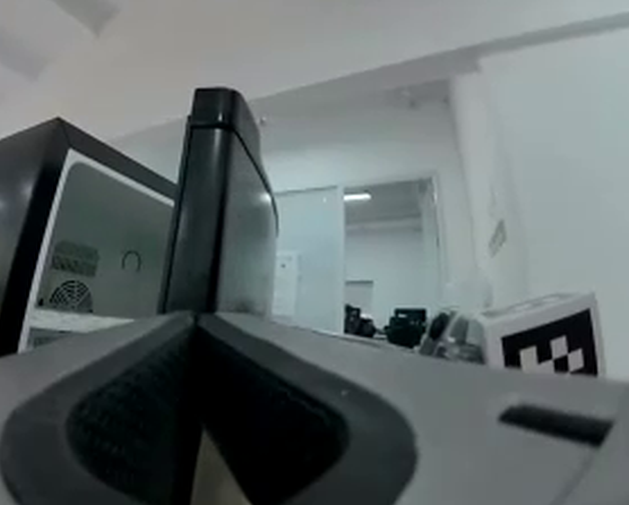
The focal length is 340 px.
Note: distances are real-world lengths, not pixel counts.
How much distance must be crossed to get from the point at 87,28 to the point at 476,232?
13.453 feet

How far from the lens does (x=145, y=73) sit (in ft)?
7.023

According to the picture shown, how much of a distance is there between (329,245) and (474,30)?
241.4cm

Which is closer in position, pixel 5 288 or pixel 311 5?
pixel 5 288

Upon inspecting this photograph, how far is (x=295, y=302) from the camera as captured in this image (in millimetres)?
3562

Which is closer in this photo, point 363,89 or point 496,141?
point 496,141

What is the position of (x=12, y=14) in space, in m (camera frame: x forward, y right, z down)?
(2.035, -3.097, -2.441)

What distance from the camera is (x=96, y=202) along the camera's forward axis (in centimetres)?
36.3

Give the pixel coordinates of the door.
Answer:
(218,186)

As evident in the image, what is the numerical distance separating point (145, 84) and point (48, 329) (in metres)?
2.474

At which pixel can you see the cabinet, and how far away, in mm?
(39, 254), 225 mm

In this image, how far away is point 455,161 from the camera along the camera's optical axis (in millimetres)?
3206

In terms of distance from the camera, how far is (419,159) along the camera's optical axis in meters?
3.334

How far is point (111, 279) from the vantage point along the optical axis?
0.552 m

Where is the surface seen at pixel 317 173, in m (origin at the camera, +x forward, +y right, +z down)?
(3.630, 0.057, -0.826)

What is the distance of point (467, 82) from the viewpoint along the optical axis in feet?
8.039

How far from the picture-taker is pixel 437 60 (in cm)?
149.7

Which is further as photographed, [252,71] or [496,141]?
[252,71]

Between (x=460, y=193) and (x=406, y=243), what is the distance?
107.9cm
